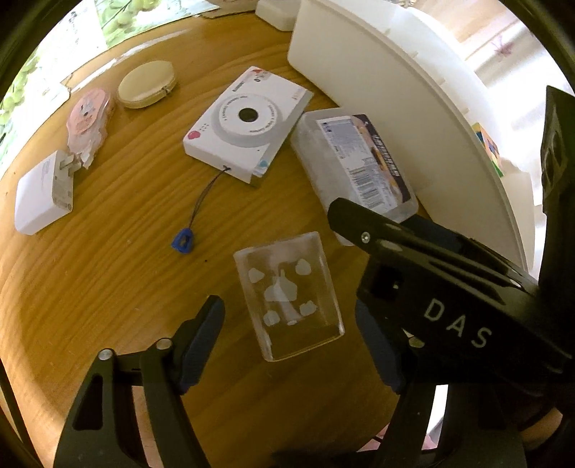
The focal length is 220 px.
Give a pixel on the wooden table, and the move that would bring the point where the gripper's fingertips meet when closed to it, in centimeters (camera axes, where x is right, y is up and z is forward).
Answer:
(108, 270), offset (-11.4, 1.6, -2.5)

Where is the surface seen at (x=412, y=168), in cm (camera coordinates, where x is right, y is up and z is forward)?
(10.2, 5.9, 15.4)

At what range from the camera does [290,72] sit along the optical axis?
6.44 inches

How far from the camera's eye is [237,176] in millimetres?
130

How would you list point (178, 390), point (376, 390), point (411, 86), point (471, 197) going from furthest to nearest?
point (376, 390) → point (471, 197) → point (411, 86) → point (178, 390)

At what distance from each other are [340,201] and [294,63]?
0.484 ft

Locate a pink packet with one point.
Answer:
(90, 119)

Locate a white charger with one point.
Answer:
[43, 194]

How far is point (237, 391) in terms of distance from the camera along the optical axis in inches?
4.58

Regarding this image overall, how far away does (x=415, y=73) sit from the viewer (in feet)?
0.29

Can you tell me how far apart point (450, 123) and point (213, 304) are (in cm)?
17.3

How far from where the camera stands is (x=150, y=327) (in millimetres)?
109

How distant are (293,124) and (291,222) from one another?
0.214 feet

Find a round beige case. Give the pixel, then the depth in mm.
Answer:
(147, 88), 113 mm

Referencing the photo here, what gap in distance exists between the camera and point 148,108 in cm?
12.5

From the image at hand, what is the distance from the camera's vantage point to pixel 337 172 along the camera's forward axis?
0.12 metres

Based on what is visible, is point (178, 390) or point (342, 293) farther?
point (342, 293)

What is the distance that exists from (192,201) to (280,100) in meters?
0.09

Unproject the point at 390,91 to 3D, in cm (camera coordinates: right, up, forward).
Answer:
(7.1, 10.4, 11.6)

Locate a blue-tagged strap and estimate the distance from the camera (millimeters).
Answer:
(183, 243), 119 millimeters

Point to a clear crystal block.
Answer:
[288,295]

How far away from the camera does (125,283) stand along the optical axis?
0.354 ft

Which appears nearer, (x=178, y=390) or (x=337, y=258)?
(x=178, y=390)
